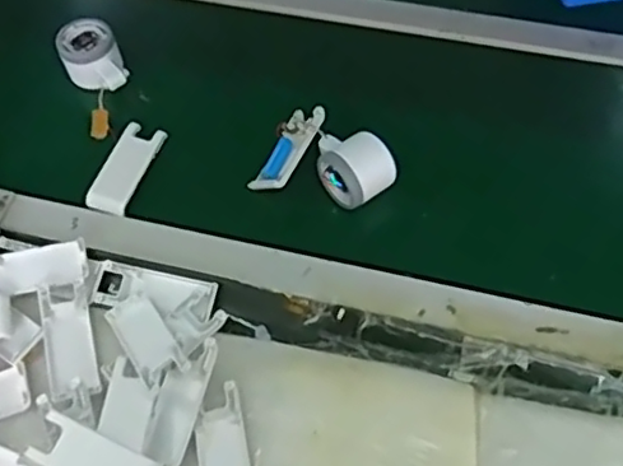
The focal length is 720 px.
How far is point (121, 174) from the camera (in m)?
0.710
